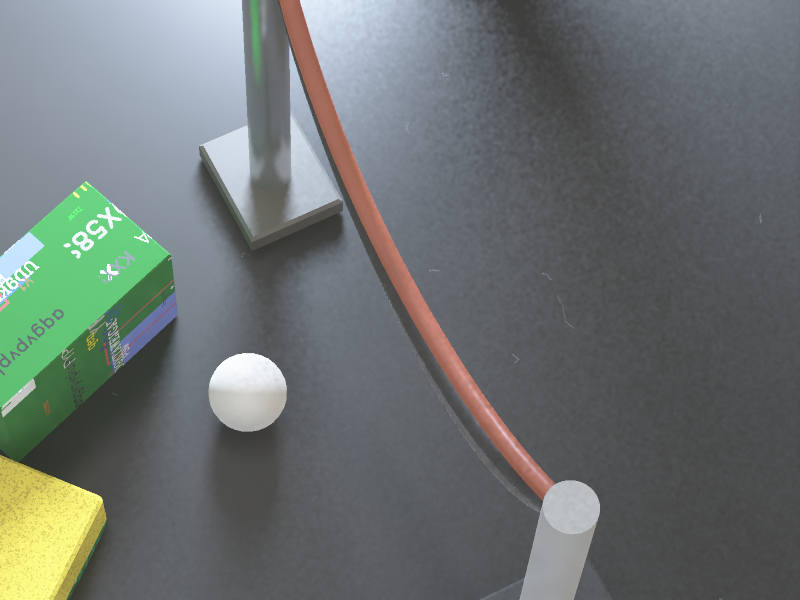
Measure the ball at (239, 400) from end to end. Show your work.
Real size ≈ 4.2 cm
Opposite edges: (220, 420), (274, 365)
Size in pixels = √((274 - 220)² + (420 - 365)²) = 77 px
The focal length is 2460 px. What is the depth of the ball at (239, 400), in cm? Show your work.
Depth = focal length × real size / size in pixels = 2460 × 4.2 / 77 = 134.2 cm
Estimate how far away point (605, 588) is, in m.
1.31
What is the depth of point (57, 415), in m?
1.34
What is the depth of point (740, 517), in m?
1.34
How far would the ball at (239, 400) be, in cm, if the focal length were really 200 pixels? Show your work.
Depth = focal length × real size / size in pixels = 200 × 4.2 / 77 = 10.9 cm
